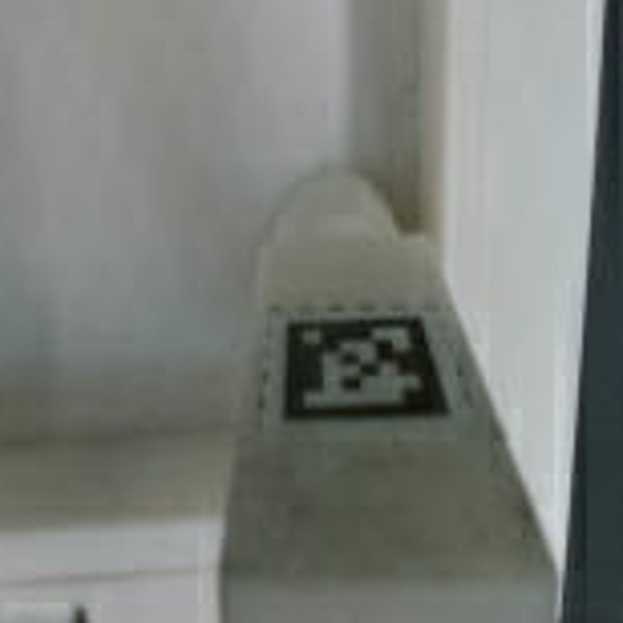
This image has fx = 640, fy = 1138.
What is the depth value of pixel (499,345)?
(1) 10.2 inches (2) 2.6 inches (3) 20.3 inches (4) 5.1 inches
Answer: 4
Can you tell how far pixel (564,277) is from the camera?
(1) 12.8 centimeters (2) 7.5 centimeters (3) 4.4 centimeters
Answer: 1
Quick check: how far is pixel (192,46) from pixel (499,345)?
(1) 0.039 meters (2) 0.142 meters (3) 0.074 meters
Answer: 3
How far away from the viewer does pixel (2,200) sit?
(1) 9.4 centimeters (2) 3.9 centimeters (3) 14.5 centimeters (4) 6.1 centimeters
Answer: 3
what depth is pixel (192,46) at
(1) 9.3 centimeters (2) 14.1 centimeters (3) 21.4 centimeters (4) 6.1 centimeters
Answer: 2
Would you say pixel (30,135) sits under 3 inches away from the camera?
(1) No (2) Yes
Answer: 1
